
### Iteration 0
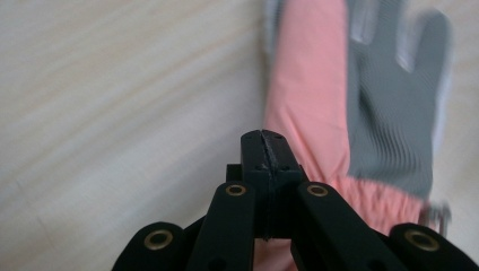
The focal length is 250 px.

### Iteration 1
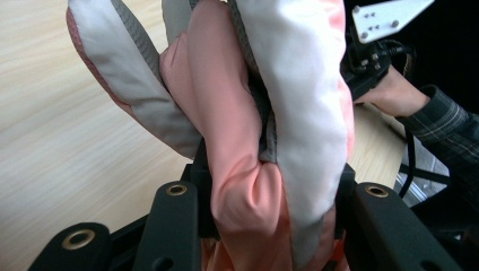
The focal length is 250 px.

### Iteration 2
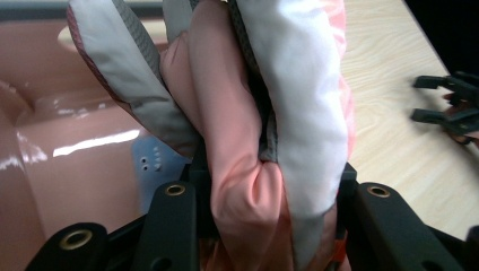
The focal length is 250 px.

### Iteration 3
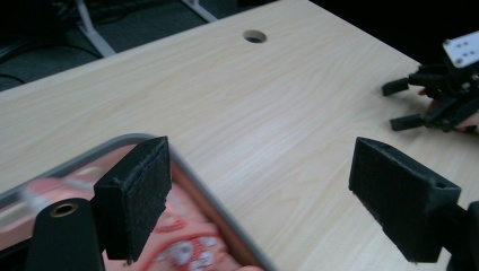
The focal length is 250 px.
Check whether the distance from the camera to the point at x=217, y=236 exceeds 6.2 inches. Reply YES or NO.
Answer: YES
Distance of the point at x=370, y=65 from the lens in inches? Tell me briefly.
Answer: Roughly 19.5 inches.
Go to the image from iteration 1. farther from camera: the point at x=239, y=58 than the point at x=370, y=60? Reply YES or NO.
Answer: NO
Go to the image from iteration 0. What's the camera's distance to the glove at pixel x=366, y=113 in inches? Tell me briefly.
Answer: About 6.1 inches.
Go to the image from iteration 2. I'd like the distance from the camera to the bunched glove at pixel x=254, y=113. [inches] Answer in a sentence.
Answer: It's about 3.0 inches away.
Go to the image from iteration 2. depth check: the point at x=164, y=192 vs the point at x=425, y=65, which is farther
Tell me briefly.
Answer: Probably the point at x=425, y=65.
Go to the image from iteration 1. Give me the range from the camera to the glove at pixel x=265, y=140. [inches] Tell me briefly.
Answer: Roughly 3.0 inches from the viewpoint.
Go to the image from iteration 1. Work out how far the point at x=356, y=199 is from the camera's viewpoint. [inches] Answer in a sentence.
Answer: It's roughly 2.8 inches from the lens.
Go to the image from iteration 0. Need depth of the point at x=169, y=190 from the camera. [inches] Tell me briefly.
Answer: 5.5 inches.
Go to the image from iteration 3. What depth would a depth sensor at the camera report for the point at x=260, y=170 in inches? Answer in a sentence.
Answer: The camera is 12.4 inches from the point at x=260, y=170.
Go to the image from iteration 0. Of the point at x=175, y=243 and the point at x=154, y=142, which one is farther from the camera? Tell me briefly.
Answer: Probably the point at x=154, y=142.
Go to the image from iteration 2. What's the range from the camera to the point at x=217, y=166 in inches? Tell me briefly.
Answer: About 2.9 inches.
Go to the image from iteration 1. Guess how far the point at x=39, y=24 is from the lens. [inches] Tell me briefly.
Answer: Estimated at 9.7 inches.
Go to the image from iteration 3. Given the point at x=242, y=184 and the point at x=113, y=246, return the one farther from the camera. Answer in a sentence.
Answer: The point at x=242, y=184 is deeper.
